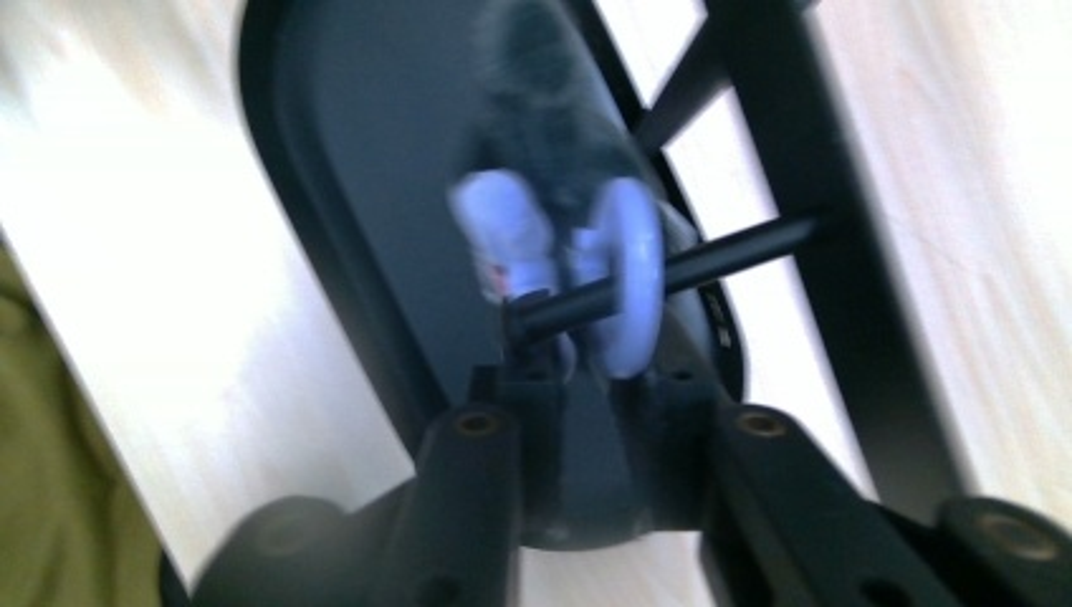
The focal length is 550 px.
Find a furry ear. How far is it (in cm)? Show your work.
Pixel: (529, 46)
Edges: (476, 51), (580, 51)
Size in the image = 580 - 476 = 104 px
Real size: about 4.7 cm
Distance from the camera = focal length * real size / size in the image = 550 * 4.7 / 104 = 24.9 cm
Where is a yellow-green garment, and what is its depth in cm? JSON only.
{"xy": [79, 547], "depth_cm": 33.8}
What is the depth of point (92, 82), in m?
0.261
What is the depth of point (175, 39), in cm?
25.5
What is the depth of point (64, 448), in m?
0.328
